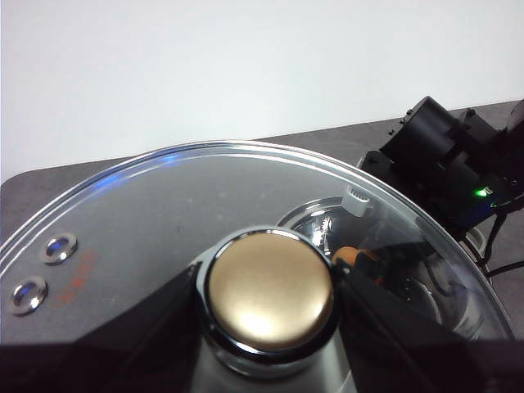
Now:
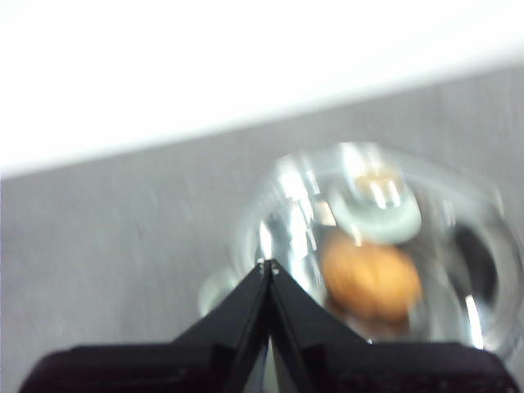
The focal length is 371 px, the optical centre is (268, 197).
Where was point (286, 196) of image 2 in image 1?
[312, 216]
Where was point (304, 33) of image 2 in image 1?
[334, 71]
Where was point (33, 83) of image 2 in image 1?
[100, 97]
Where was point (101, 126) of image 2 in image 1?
[150, 137]
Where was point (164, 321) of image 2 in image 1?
hidden
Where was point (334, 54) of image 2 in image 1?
[359, 90]
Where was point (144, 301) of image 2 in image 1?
hidden
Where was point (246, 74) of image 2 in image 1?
[280, 102]
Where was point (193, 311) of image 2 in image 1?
hidden
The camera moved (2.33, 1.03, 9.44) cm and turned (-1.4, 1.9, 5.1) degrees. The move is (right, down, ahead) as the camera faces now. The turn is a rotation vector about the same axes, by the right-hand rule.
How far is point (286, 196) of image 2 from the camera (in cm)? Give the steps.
Match in image 1: (312, 216)
Lens distortion: small
Without the rotation = (312, 216) rotated by (1.4, -1.9, -5.1) degrees = (301, 203)
Parallax in x = 301 - 286 = 15 px
Pixels from centre = 301 - 268 = 33 px
Depth = (focal length · move right - pixels from centre · move ahead) / parallax = (371 · 2.33 - 33 · 9.44) / 15 = (864.43 - 311.52) / 15 = 552.91 / 15 = 36.9 cm
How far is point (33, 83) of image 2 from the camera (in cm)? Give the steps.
Match in image 1: (100, 97)
Lens distortion: small
Without the rotation = (100, 97) rotated by (1.4, -1.9, -5.1) degrees = (75, 102)
Parallax in x = 75 - 33 = 42 px
Pixels from centre = 75 - 268 = -193 px
Depth = (focal length · move right - pixels from centre · move ahead) / parallax = (371 · 2.33 - (-193) · 9.44) / 42 = (864.43 - (-1821.92)) / 42 = 2686.35 / 42 = 64.0 cm
